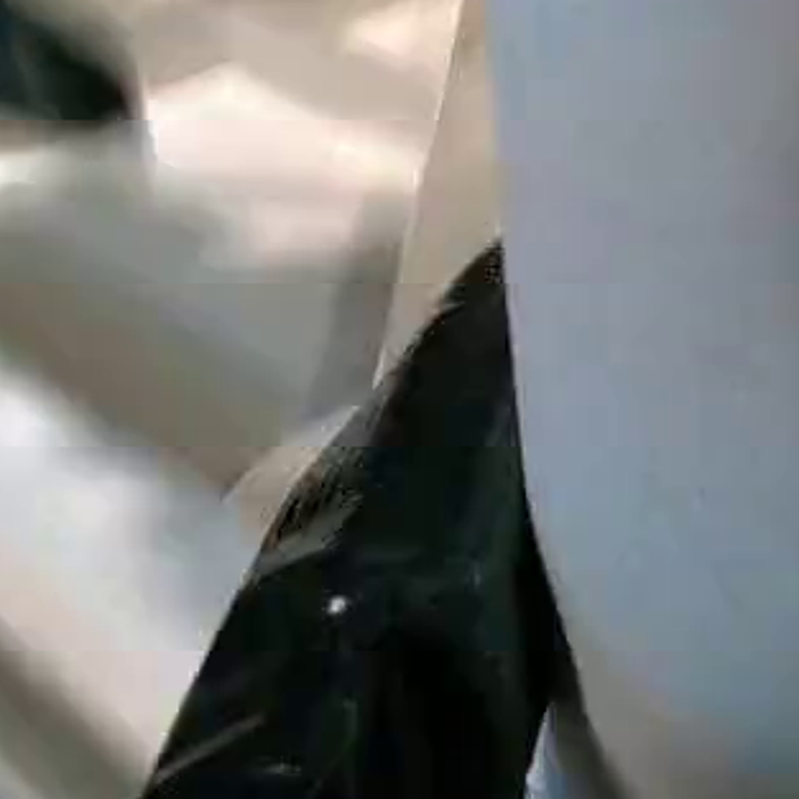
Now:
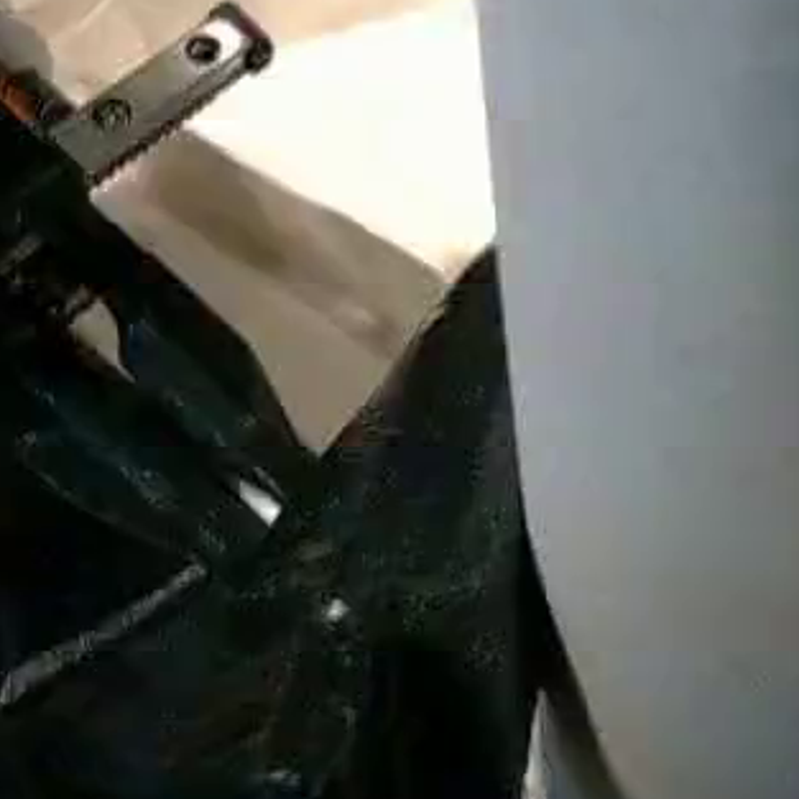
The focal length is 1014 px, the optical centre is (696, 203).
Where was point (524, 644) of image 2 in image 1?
on the gripper
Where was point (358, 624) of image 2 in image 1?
on the gripper
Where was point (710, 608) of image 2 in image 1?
out of view
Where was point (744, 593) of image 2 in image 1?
out of view
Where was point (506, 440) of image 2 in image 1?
on the gripper
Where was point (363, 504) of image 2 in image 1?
on the gripper
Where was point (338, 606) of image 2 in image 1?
on the gripper
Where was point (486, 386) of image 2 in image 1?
on the gripper
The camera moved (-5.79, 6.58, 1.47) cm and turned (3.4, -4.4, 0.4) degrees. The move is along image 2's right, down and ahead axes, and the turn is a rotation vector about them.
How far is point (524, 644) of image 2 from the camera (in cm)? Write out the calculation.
In image 1: it moves with the camera, so can't triangulate
Estimated depth ≈ 6.8 cm
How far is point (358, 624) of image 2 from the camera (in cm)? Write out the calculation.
In image 1: it moves with the camera, so can't triangulate
Estimated depth ≈ 6.0 cm
